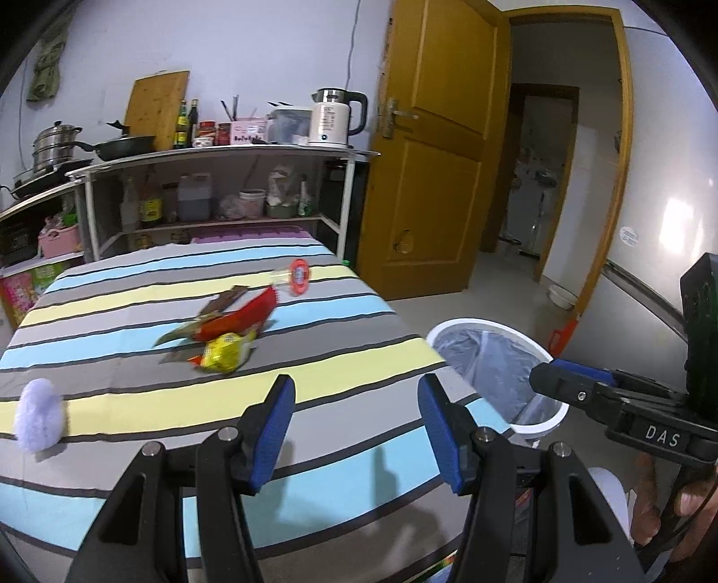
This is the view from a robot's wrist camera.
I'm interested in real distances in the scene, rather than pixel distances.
1. need distance the point at <378, 402> to the point at <510, 238>
~329.7 cm.
2. How distant is the point at <354, 366> from the point at <556, 310>?
~212.6 cm.
3. Tell me the distance from the camera to the point at <261, 480>.
~6.7 cm.
4. From the camera, how far is the point at <556, 310>?
~171.5 cm.
5. How far is it from the point at <261, 480> over to the point at <505, 185>?
~315.5 cm.
6. Guess how far the point at <375, 208> is from the lens.
~113.5 cm.
7. Find which of the point at <378, 402> and the point at <505, 185> lies farther from the camera.
The point at <505, 185>.
